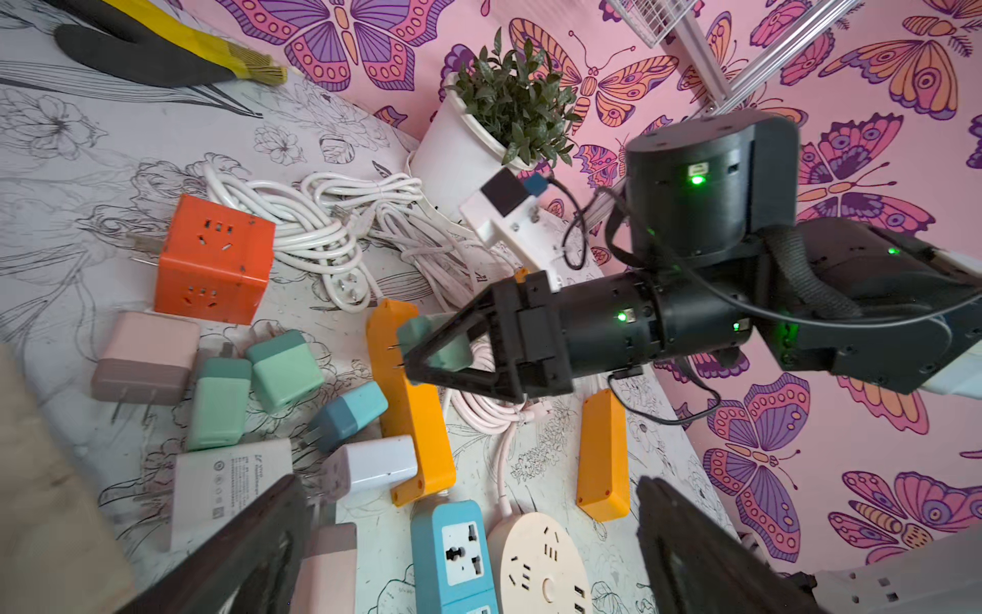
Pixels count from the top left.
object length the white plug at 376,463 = 66 mm.
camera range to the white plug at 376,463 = 231 mm.
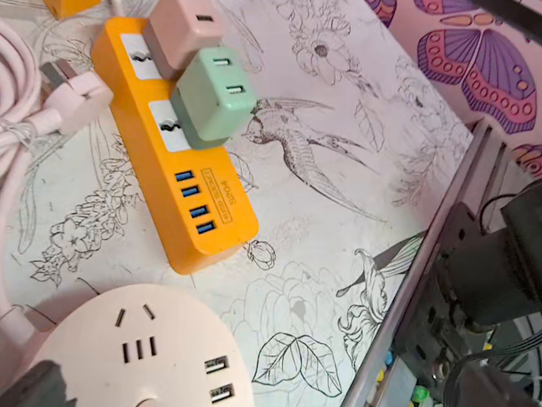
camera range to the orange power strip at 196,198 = 250 mm.
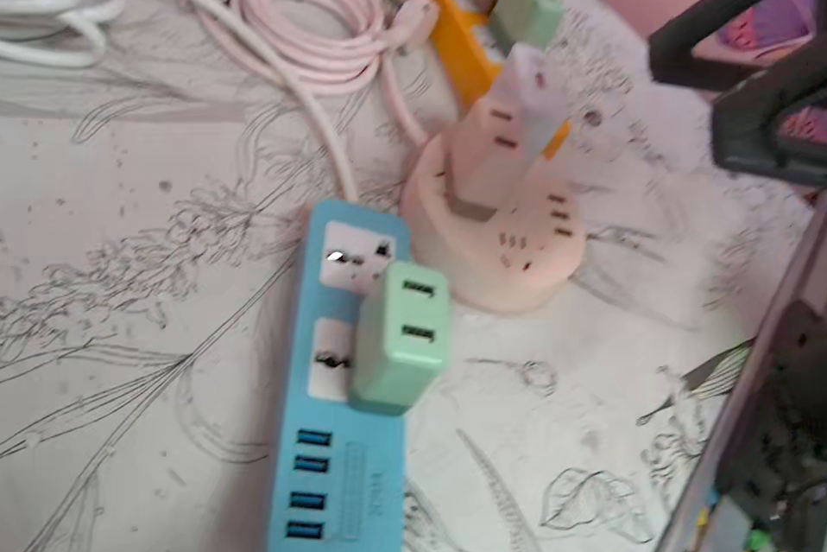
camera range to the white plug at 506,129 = 284 mm.
